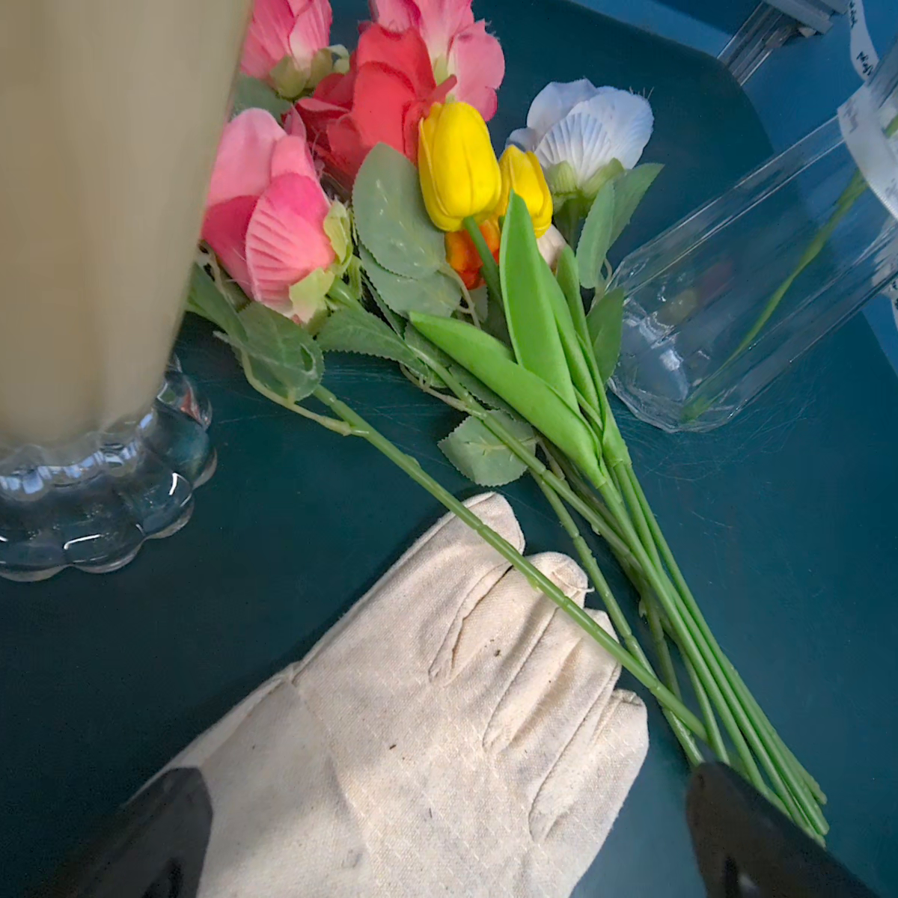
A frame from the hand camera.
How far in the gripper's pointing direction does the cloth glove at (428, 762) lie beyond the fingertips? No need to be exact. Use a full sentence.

In the pointing direction, the distance still to close between the jaws and the cloth glove is 6 centimetres.

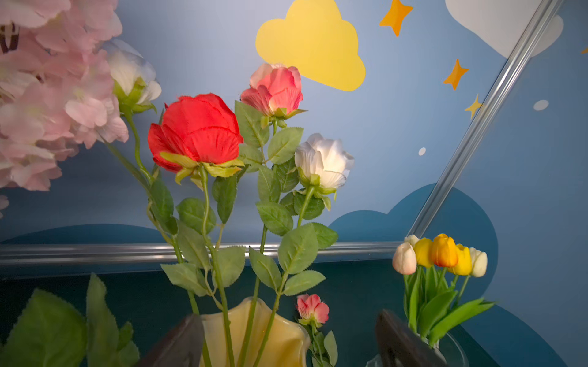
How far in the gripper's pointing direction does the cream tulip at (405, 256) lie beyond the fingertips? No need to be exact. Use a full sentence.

In the pointing direction, the distance still to close between the jaws and the cream tulip at (405, 256) is 18 centimetres.

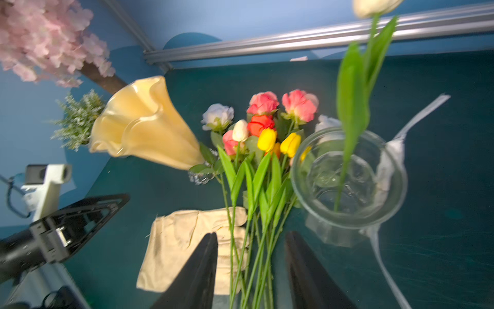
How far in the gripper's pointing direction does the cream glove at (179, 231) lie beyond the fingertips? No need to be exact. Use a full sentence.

In the pointing direction, the distance still to close between the jaws and the cream glove at (179, 231) is 21 centimetres.

